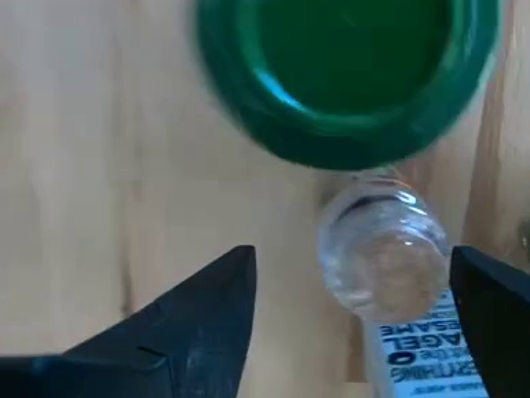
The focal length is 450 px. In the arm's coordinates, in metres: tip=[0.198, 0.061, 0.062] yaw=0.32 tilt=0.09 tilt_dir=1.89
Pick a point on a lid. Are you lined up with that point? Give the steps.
Lid: at (350, 22)
Spot straight below the gripper: (348, 224)
Offset right in the image ≈ -0.005 m
Offset up in the image ≈ 0.053 m
Image right, in the arm's axes = (cos(yaw), sin(yaw)) = (cos(0.32), sin(0.32)) = (0.949, 0.315)
Image up, in the arm's axes = (-sin(yaw), cos(yaw)) = (-0.315, 0.949)
Move = offset right × image right + offset up × image up = -0.005 × (0.949, 0.315) + 0.053 × (-0.315, 0.949) = (-0.021, 0.049) m
New position = tip + move = (0.198, 0.061) + (-0.021, 0.049) = (0.177, 0.110) m
Length of the move = √((-0.021)² + 0.049²) = 0.053 m
Lined up (within 0.02 m)? 0.053 ≥ 0.02, so no
